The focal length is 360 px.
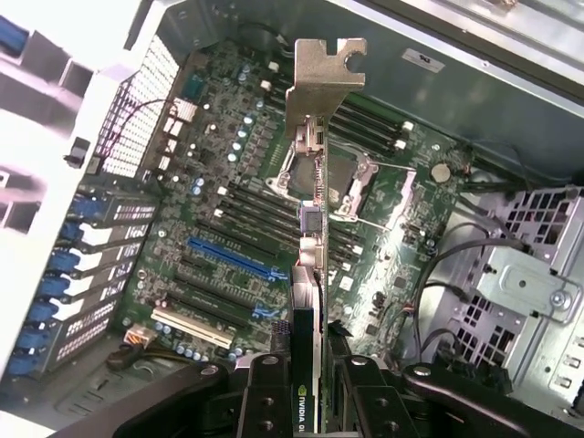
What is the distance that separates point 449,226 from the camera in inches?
15.17

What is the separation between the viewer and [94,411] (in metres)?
0.262

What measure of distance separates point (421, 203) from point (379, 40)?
182 millimetres

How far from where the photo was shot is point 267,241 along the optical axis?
1.223 feet

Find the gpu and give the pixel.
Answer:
(315,182)

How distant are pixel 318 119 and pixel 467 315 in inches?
13.10

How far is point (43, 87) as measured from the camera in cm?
37.8

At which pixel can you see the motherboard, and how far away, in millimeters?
(218, 174), 370 millimeters

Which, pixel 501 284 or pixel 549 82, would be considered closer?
pixel 549 82

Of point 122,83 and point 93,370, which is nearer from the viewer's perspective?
point 122,83

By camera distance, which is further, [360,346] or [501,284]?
[360,346]

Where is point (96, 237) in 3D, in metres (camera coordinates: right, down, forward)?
(-0.147, 0.011, 0.270)

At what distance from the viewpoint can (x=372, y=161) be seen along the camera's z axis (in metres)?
0.363

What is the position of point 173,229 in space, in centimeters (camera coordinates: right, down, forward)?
(-12.2, 0.7, 37.2)

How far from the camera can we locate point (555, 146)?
29.9 cm

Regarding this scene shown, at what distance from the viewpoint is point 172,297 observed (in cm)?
36.8

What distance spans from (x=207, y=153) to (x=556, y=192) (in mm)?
337

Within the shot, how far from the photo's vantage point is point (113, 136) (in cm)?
25.1

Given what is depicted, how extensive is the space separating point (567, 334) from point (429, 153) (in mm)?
205

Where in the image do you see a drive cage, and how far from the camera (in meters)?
[526,274], 0.301 meters
